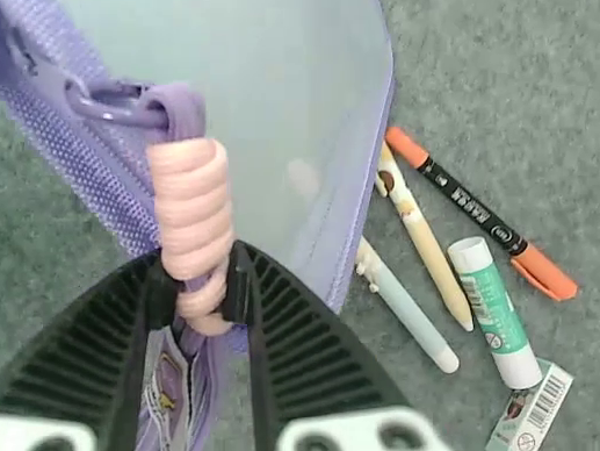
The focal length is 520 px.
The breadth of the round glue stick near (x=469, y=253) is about 1.9 centimeters.
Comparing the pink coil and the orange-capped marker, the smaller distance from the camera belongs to the pink coil.
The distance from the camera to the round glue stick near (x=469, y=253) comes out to 27.6 centimeters.
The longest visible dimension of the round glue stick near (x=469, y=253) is 8.2 centimeters.
